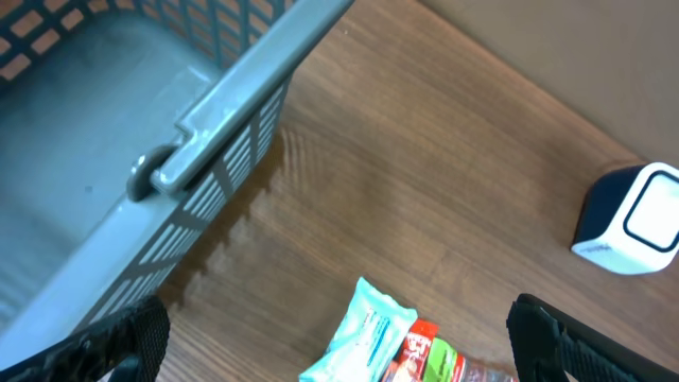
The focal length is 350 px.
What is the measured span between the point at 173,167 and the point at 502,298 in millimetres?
411

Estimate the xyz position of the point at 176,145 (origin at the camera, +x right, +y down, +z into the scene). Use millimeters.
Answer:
(-64, -18, 134)

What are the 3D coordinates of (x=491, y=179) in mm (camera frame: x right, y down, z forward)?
(197, -16, 447)

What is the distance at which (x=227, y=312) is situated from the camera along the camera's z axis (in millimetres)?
361

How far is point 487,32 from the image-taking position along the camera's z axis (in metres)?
0.475

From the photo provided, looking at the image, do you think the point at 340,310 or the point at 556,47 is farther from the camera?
the point at 556,47

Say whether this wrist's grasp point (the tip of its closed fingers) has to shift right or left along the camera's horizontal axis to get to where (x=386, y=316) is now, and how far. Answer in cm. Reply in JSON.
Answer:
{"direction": "right", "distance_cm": 5.0}

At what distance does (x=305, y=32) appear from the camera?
0.478 ft

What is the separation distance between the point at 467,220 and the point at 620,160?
26.3cm

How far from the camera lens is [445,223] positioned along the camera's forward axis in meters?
0.424

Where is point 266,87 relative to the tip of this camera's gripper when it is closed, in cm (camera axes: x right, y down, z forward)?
(-2.9, -7.7, 4.7)

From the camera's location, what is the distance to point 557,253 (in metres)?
0.443

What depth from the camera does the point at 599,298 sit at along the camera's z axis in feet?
1.443

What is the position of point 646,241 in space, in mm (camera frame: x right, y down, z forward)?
(353, 57, 392)

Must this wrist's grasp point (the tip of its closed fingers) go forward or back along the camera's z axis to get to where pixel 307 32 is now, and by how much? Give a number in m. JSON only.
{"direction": "forward", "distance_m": 0.051}

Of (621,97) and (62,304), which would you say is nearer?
(62,304)

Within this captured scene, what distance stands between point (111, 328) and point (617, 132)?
0.620 m

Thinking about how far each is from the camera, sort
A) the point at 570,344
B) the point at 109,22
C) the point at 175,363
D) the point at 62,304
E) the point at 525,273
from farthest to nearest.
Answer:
1. the point at 525,273
2. the point at 109,22
3. the point at 175,363
4. the point at 62,304
5. the point at 570,344

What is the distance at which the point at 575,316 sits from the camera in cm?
42.9

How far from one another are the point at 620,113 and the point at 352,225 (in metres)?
0.397

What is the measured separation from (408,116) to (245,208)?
0.770ft

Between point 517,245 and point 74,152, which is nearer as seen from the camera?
point 74,152

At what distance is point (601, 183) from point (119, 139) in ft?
1.912

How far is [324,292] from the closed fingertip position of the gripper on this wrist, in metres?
0.298

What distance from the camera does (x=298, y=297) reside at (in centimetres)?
37.7

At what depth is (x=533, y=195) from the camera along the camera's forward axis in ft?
1.487

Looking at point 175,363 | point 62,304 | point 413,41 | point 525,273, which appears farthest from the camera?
point 413,41
